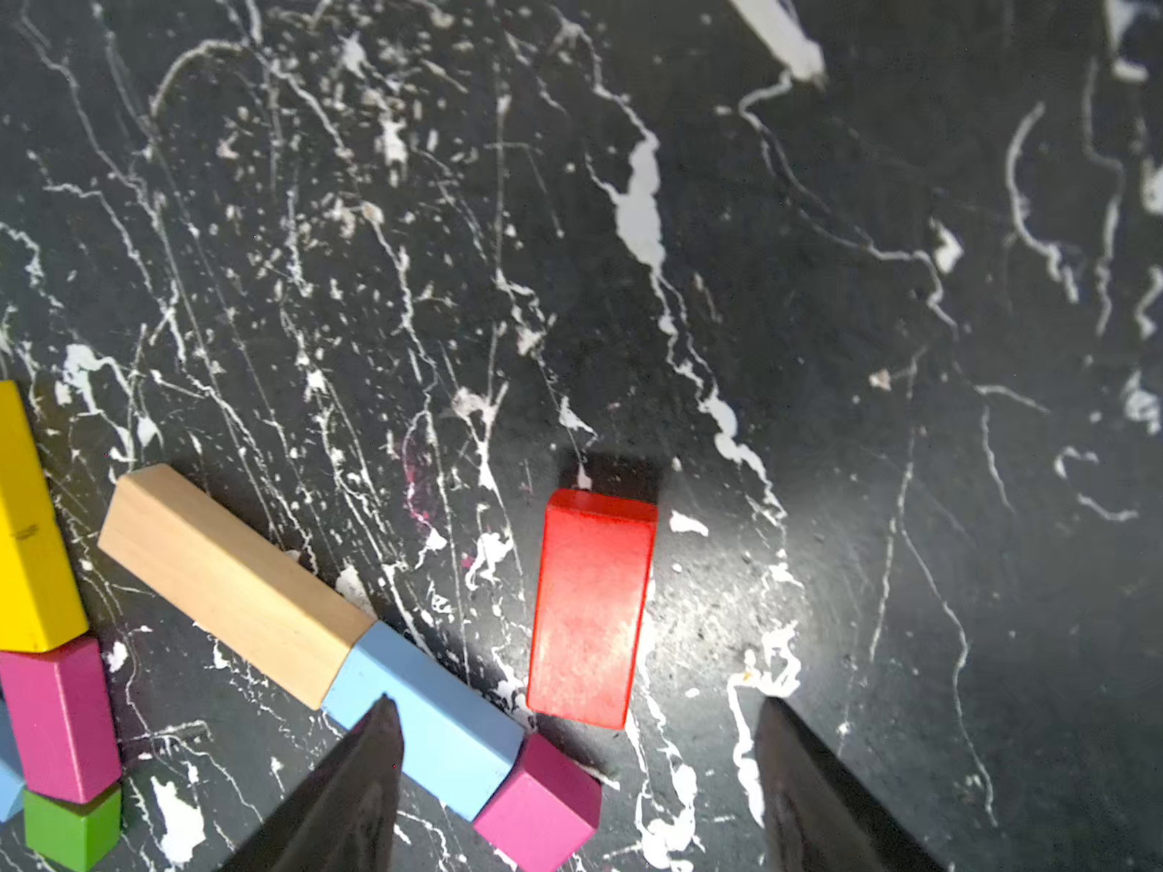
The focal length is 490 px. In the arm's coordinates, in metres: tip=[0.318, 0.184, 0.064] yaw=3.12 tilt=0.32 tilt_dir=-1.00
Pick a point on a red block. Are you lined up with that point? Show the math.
Red block: pixel (599, 530)
Going straight down, the gripper lands at: (609, 622)
Gap right in the image ≈ -0.003 m
Gap up in the image ≈ 0.023 m
Image right, in the arm's axes = (cos(yaw), sin(yaw)) = (cos(3.12), sin(3.12)) = (-1.000, 0.022)
Image up, in the arm's axes = (-sin(yaw), cos(yaw)) = (-0.022, -1.000)
Move = gap right × image right + gap up × image up = -0.003 × (-1.000, 0.022) + 0.023 × (-0.022, -1.000) = (0.002, -0.023) m
New position = tip + move = (0.318, 0.184) + (0.002, -0.023) = (0.320, 0.161) m
Distance to move = √(0.002² + (-0.023)²) = 0.023 m
Lined up (within 0.02 m)? 0.023 ≥ 0.02, so no
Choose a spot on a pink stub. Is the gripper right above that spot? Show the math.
Pink stub: pixel (55, 684)
Going straight down, the gripper lands at: (609, 622)
Gap right in the image ≈ -0.204 m
Gap up in the image ≈ -0.048 m
Image right, in the arm's axes = (cos(yaw), sin(yaw)) = (cos(3.12), sin(3.12)) = (-1.000, 0.022)
Image up, in the arm's axes = (-sin(yaw), cos(yaw)) = (-0.022, -1.000)
Move = gap right × image right + gap up × image up = -0.204 × (-1.000, 0.022) + (-0.048) × (-0.022, -1.000) = (0.205, 0.044) m
New position = tip + move = (0.318, 0.184) + (0.205, 0.044) = (0.523, 0.228) m
Distance to move = √(0.205² + 0.044²) = 0.210 m
Lined up (within 0.02 m)? 0.210 ≥ 0.02, so no
